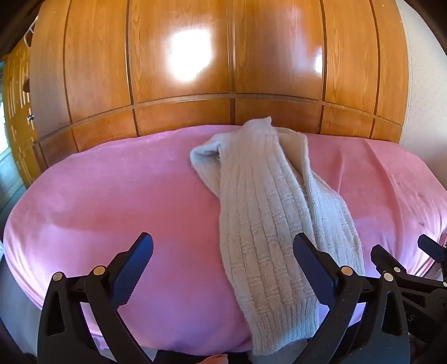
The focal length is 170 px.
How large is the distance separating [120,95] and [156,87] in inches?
5.38

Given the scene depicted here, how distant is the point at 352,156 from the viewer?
1.415 feet

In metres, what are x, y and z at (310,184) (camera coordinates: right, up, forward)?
(0.119, 0.002, 0.215)

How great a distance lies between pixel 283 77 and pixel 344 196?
0.48 metres

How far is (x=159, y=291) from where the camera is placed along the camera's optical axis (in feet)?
0.53

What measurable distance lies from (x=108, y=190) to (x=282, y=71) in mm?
651

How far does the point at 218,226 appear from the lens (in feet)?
0.80

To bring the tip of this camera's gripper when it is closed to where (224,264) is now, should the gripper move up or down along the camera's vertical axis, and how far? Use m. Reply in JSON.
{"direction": "down", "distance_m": 0.054}

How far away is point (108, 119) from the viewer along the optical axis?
498 mm

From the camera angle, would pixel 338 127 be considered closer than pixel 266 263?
No

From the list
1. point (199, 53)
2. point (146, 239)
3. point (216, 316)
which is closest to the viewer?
point (146, 239)

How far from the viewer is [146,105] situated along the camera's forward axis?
1.663 feet

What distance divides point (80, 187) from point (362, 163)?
785mm

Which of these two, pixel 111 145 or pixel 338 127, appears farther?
pixel 338 127

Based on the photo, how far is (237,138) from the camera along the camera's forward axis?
15.28 inches

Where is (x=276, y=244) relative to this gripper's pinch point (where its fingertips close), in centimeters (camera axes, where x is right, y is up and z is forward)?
(5.8, -2.9, 4.6)

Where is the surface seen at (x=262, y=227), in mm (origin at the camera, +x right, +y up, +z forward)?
(46, -48, 194)

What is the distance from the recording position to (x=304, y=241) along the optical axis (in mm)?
91

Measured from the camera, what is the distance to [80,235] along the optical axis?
21.0 centimetres

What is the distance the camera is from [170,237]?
0.23 m

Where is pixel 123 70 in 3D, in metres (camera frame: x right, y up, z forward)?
(-0.341, 0.395, 0.416)

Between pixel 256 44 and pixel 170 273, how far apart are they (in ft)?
2.16

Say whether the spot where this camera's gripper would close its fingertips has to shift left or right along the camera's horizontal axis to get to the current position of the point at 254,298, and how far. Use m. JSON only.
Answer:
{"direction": "right", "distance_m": 0.031}

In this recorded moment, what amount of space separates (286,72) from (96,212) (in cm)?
70.6

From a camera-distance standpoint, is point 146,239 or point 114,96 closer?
point 146,239

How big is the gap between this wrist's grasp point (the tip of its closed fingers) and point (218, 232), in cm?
10.7

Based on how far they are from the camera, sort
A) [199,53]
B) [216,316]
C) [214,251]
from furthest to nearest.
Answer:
1. [199,53]
2. [214,251]
3. [216,316]
